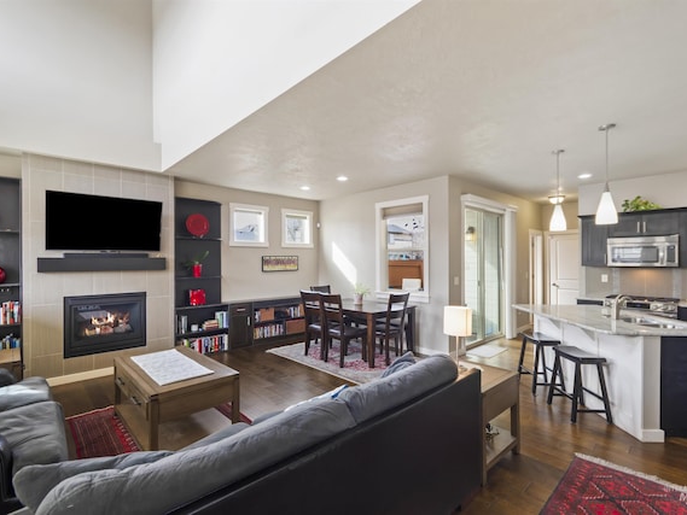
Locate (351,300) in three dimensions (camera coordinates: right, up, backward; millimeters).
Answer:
(135, -735, -5704)

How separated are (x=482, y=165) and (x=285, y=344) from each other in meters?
4.13

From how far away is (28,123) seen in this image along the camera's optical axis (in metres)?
3.53

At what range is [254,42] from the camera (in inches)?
107

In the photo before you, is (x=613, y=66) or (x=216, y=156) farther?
(x=216, y=156)

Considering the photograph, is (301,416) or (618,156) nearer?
(301,416)

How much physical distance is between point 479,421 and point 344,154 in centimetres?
305

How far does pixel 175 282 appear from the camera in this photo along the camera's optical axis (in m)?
5.01

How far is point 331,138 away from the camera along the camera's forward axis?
3.42 metres

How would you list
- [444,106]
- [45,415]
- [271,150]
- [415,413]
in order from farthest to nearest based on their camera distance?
[271,150] → [444,106] → [45,415] → [415,413]

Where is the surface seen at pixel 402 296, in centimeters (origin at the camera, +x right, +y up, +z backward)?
(79, -52, -454)

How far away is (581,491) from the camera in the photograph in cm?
212

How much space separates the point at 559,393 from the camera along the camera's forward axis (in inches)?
134

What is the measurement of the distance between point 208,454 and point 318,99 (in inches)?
94.0

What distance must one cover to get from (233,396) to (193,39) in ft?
11.4

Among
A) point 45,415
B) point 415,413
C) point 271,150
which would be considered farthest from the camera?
point 271,150

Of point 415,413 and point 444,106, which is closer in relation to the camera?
point 415,413

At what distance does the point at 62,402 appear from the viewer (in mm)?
3377

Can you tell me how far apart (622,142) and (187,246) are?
5.78 metres

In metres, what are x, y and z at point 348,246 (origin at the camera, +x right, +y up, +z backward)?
(0.08, 0.21, -6.45)

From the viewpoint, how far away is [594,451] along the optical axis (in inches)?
101

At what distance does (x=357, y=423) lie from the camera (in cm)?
137

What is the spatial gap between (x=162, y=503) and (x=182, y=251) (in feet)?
16.1
